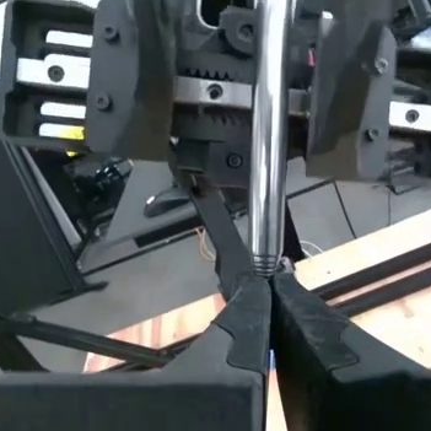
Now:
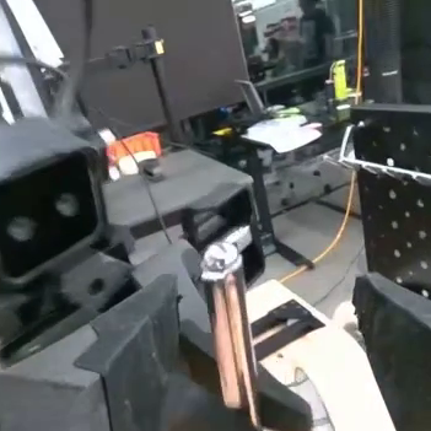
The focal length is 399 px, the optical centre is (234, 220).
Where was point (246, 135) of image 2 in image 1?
[409, 46]
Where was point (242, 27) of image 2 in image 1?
out of view
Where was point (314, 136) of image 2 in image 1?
out of view
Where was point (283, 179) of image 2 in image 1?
out of view
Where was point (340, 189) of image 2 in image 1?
out of view
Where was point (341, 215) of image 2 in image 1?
out of view
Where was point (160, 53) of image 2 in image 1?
out of view
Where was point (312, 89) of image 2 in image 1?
out of view
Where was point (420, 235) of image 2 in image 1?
out of view
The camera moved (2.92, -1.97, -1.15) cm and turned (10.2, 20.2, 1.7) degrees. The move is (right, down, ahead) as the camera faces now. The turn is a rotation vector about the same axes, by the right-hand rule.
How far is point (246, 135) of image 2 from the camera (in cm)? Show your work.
Match in image 1: (409, 46)
Lens distortion: small
With the camera's turn undone = (409, 46) rotated by (-10.2, -20.2, -1.7) degrees = (249, 133)
Disparity in x = 249 - 246 = 3 px, too small to triangulate
Depth by eye: about 233.7 cm
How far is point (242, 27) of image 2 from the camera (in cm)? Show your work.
Match in image 1: out of view, so can't triangulate
Depth by eye: about 340.2 cm
